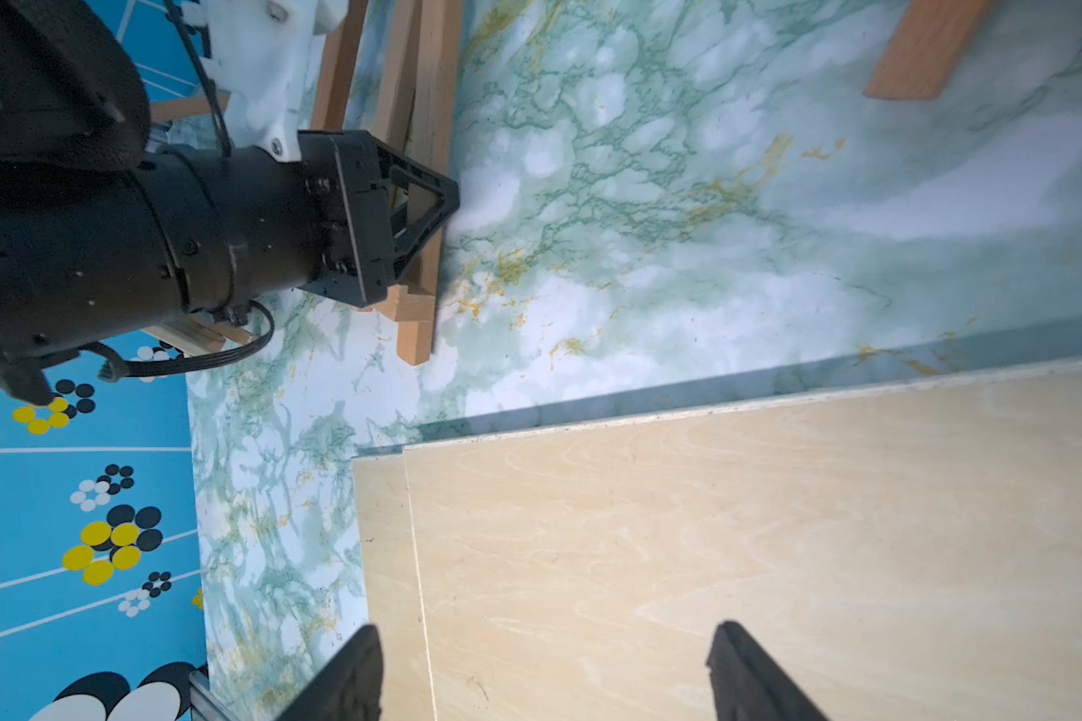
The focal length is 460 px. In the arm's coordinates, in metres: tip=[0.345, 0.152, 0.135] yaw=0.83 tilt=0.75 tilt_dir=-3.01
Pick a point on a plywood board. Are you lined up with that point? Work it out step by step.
Plywood board: at (925, 538)
Going straight down, the gripper lands at: (701, 520)
Error right in the picture: about 0.070 m
Error up in the picture: about 0.006 m (as if seen from straight overhead; perspective puts the point's pixel below the landing spot)
Picture right, in the arm's axes = (cos(yaw), sin(yaw)) = (cos(0.83), sin(0.83)) = (0.675, 0.738)
Picture up, in the arm's axes = (-sin(yaw), cos(yaw)) = (-0.738, 0.675)
Move = error right * picture right + error up * picture up = 0.070 * (0.675, 0.738) + 0.006 * (-0.738, 0.675) = (0.043, 0.056) m
Goal = tip + move = (0.345, 0.152) + (0.043, 0.056) = (0.388, 0.208) m
Distance to move = sqrt(0.043^2 + 0.056^2) = 0.071 m
Lined up (within 0.02 m)? 0.071 >= 0.02, so no
